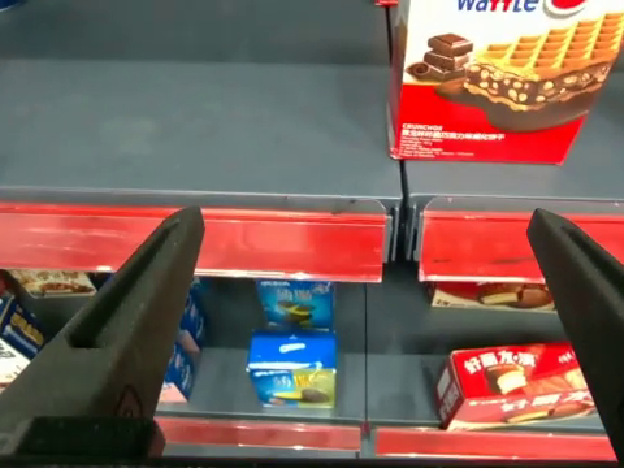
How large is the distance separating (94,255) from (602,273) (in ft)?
0.836

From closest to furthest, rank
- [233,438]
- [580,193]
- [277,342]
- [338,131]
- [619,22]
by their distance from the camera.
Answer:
[619,22]
[580,193]
[338,131]
[277,342]
[233,438]

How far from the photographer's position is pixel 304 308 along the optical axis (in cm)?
59.0

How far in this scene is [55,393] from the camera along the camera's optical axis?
6.9 centimetres

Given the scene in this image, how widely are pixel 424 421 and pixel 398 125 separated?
45.4 centimetres

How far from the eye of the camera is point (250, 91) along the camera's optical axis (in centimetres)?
30.8

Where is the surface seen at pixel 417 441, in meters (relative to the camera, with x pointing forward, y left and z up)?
(0.553, -0.141, -0.275)

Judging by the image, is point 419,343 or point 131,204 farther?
point 419,343

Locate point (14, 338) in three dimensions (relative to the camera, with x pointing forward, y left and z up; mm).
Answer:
(521, 349, -124)

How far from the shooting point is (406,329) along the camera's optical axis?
2.064 feet

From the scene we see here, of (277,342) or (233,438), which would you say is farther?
(233,438)

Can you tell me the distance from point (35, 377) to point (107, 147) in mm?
234

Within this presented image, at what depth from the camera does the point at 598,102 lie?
277 mm

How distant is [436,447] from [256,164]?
48.0 centimetres

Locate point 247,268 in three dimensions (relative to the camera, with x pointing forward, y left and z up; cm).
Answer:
(25.2, 3.7, -2.0)

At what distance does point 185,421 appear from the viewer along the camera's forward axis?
575 mm

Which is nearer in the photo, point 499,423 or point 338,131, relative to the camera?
point 338,131

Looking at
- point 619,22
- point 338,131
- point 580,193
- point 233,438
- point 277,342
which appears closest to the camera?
point 619,22

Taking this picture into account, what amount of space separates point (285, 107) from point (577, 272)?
0.235 m

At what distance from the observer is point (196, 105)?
29.9 centimetres

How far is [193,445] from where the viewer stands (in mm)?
609

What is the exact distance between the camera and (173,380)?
54.6cm

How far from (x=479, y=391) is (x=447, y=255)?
1.004 feet
